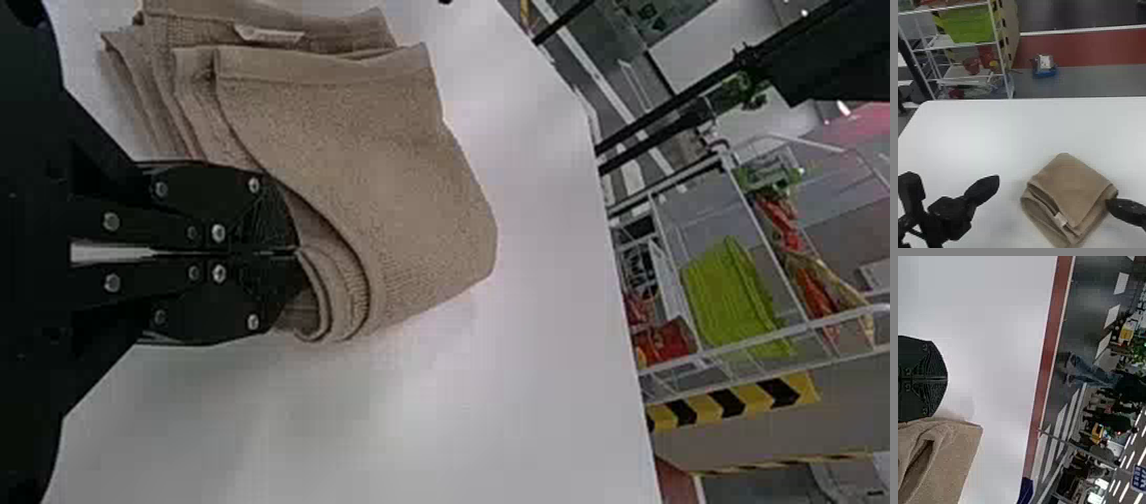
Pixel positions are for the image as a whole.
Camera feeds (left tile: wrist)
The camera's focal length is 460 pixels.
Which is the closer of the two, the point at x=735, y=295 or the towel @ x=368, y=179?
the towel @ x=368, y=179
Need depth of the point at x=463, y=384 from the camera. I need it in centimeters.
30.1 centimetres
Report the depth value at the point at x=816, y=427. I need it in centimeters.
194.1 centimetres
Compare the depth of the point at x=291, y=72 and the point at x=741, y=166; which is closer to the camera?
the point at x=291, y=72
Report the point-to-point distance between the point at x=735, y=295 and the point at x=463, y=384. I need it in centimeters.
137.1 centimetres
